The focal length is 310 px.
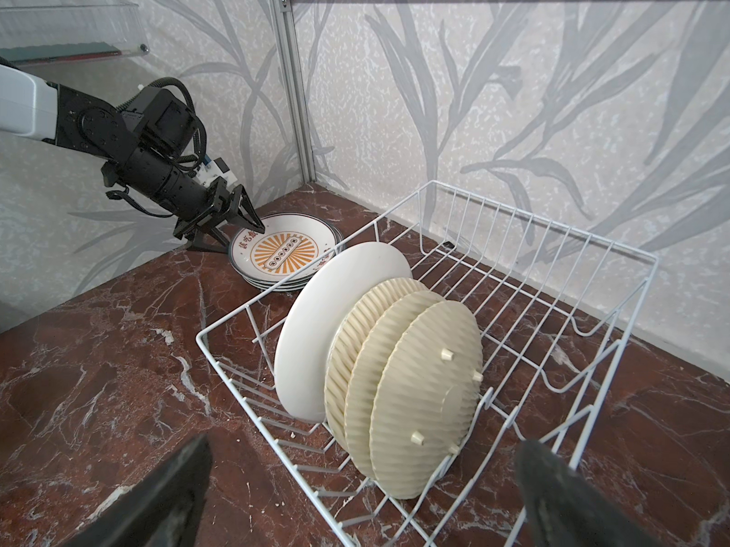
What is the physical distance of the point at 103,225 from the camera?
0.604 m

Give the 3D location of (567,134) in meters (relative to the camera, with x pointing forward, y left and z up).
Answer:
(0.430, -0.280, 0.179)

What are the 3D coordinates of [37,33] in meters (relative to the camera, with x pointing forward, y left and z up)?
(0.415, 0.450, 0.307)

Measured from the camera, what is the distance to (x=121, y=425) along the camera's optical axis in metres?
0.384

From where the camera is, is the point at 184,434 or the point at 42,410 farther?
the point at 42,410

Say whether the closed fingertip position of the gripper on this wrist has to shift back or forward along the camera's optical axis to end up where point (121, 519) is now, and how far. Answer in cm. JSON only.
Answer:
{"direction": "back", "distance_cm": 3.2}

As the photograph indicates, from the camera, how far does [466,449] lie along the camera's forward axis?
34.6 centimetres

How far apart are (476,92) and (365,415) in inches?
18.72

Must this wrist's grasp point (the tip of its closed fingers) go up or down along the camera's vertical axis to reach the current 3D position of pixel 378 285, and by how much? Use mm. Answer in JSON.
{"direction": "up", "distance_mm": 40}

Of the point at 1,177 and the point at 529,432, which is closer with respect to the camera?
the point at 529,432

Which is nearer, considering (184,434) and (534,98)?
(184,434)

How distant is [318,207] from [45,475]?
1.968ft

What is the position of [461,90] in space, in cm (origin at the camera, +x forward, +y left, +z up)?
(50.1, -15.5, 27.5)

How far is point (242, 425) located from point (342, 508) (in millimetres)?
152

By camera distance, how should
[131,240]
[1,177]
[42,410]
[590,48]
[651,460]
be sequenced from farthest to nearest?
1. [131,240]
2. [1,177]
3. [42,410]
4. [590,48]
5. [651,460]

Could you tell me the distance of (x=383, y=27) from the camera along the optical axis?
0.541 m

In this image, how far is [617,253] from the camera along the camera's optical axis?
1.494ft

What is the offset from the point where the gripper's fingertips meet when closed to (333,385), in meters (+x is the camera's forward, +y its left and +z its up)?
(0.169, 0.027, -0.038)

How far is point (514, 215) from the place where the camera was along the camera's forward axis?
534 mm

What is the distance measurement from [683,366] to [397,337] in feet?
1.386

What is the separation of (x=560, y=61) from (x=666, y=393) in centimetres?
41.1

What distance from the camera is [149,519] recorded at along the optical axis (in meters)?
0.068

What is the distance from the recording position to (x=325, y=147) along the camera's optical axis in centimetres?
80.1

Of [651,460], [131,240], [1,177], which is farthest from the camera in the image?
[131,240]

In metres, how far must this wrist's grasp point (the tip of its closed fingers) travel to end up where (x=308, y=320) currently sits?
0.196

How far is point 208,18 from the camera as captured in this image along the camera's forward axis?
1.948 feet

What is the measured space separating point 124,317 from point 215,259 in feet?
0.580
